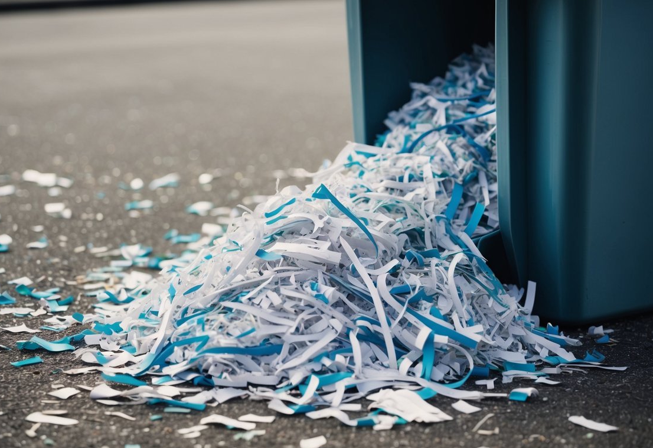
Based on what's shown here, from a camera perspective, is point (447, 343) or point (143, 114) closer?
point (447, 343)

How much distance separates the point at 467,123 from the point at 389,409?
4.42 feet

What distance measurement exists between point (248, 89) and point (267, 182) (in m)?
4.05

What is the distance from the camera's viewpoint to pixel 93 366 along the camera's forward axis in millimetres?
2652

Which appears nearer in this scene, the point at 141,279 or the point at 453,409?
the point at 453,409

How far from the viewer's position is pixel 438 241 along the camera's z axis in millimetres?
2909

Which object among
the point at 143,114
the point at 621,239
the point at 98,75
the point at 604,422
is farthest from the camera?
the point at 98,75

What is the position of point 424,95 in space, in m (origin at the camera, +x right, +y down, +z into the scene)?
(0.42, -0.55, 3.58)

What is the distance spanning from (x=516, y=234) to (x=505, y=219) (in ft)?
0.22

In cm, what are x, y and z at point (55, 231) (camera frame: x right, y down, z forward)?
(-140, 4, 431)

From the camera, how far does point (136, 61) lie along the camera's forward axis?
1155 centimetres

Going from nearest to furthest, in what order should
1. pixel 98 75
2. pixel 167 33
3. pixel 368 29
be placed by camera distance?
pixel 368 29 < pixel 98 75 < pixel 167 33

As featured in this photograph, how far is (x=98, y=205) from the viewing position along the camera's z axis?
15.8 feet

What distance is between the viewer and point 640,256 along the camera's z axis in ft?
9.57

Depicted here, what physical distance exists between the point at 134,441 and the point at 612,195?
1714 millimetres

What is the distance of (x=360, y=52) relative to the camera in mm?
3505

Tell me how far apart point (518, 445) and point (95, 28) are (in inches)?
604

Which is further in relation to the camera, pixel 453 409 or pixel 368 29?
pixel 368 29

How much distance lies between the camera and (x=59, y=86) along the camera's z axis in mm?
9519

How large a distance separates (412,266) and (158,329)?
2.84 feet

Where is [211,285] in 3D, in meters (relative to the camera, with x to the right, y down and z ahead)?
(-0.38, 0.20, 2.74)

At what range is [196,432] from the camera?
7.31 ft

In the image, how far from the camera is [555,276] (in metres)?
2.86
